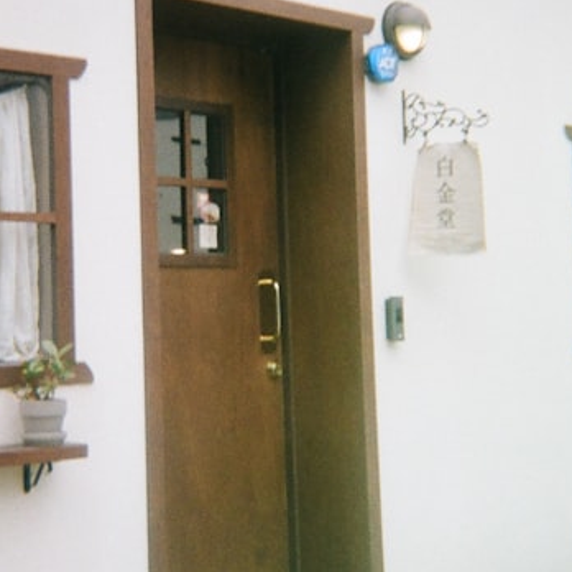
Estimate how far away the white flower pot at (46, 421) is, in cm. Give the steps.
Endpoints: (43, 398), (43, 445)
Real size ≈ 17.3 cm
Size in pixels = 445 − 398 = 47 px
Focal length ≈ 1240 px
Distance from the camera = focal length × real size / size in pixels = 1240 × 17.3 / 47 = 456.4 cm
